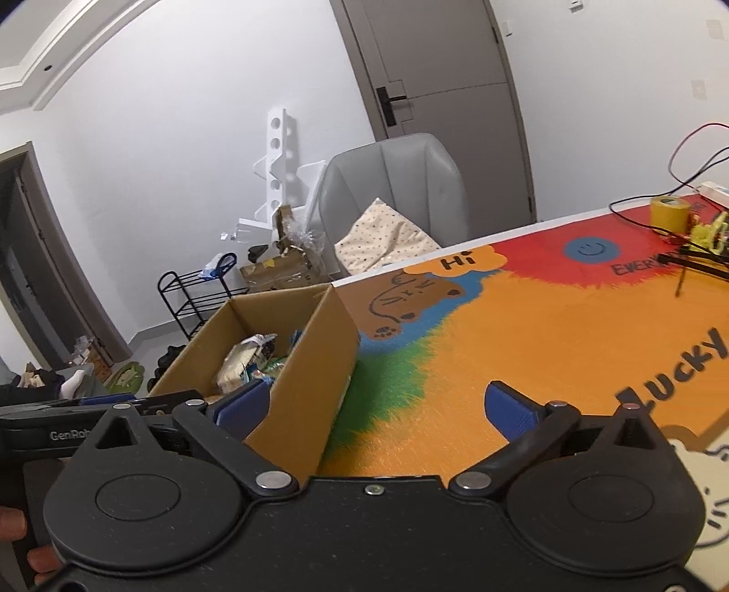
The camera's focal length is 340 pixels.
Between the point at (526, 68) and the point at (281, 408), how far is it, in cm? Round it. I get 191 centimetres.
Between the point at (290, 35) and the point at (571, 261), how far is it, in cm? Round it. I get 190 centimetres.
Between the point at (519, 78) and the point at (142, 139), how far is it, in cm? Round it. I get 233 centimetres.
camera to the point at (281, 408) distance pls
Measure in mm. Estimated at 240 millimetres.
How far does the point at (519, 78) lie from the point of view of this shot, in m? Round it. It's 1.47 metres away.
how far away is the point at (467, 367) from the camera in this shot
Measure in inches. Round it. Maybe 13 inches.
